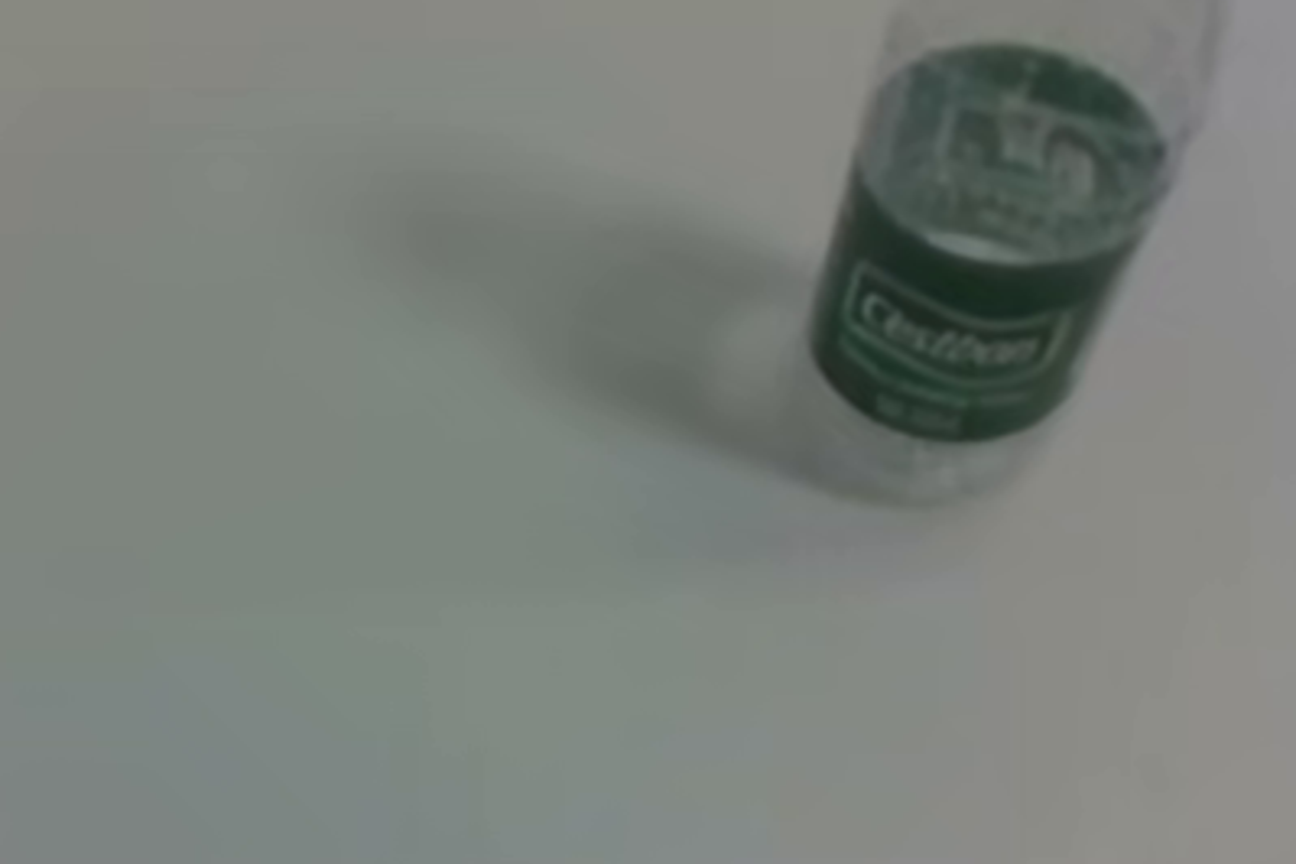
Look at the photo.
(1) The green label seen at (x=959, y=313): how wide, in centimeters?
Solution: roughly 5.2 cm
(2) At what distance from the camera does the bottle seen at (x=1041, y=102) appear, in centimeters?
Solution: roughly 34.3 cm
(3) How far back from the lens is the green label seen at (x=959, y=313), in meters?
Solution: roughly 0.378 m
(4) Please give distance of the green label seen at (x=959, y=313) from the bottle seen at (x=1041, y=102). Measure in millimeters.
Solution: roughly 47 mm
